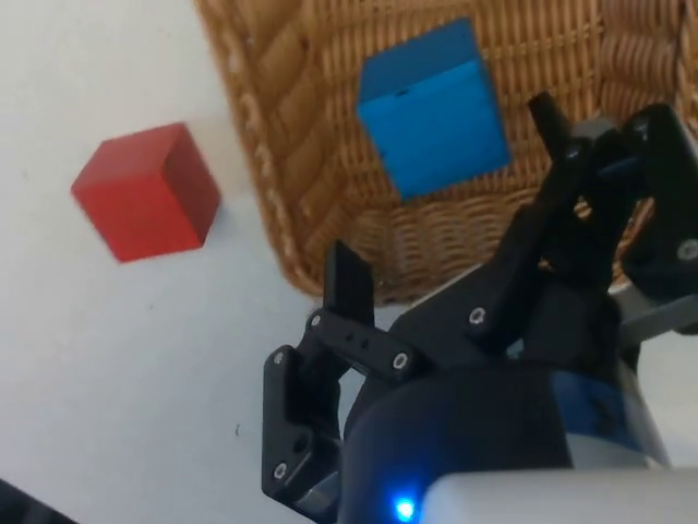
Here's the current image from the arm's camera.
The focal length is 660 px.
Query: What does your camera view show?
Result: My black gripper is above a white surface with a wicker basket holding a blue block, and a red block sits outside the basket.
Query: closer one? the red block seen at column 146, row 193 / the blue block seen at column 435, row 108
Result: the blue block
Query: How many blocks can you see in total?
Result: Two blocks.
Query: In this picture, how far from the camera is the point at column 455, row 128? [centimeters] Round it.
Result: about 27 cm
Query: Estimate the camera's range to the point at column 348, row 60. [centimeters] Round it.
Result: about 31 cm
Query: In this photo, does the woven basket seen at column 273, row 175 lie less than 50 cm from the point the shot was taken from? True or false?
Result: true
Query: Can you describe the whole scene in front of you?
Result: A red block rests on a white surface to the left of a brown wicker basket, and a blue block lies inside the basket. My black two-fingered gripper reaches in from the bottom right with its fingers open, and a small blue light glows near its base.
